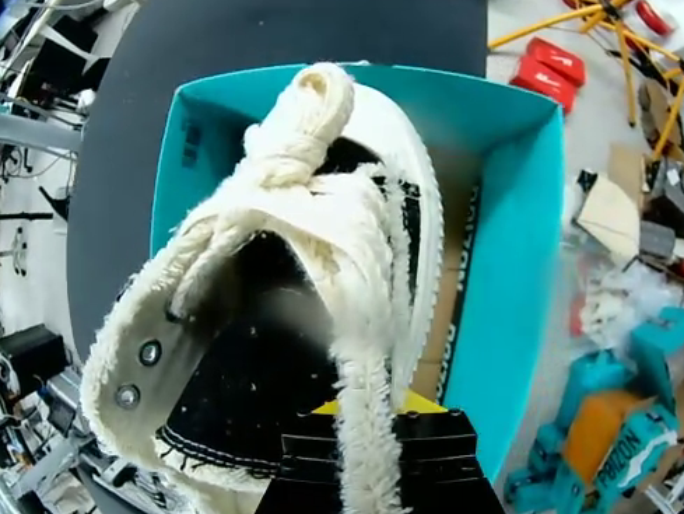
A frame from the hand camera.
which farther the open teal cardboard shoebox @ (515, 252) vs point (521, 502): Point (521, 502)
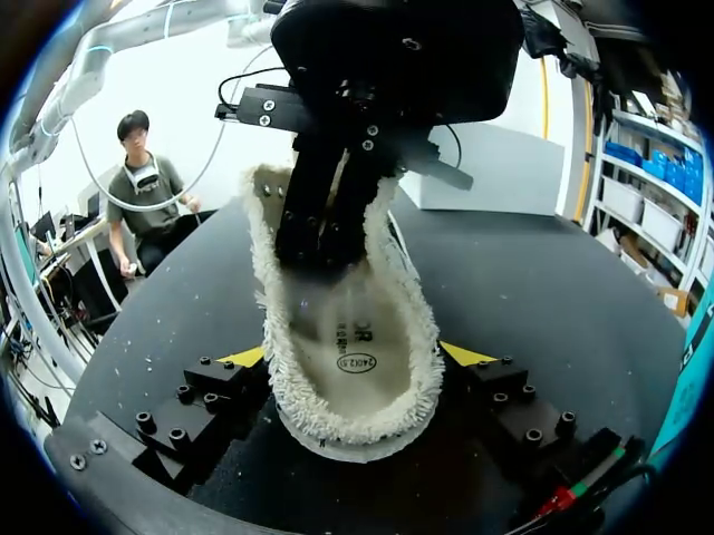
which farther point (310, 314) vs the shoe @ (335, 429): Point (310, 314)
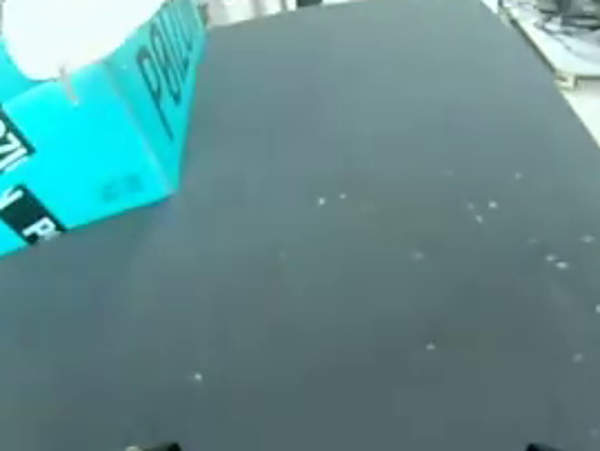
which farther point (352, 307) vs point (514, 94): Point (514, 94)
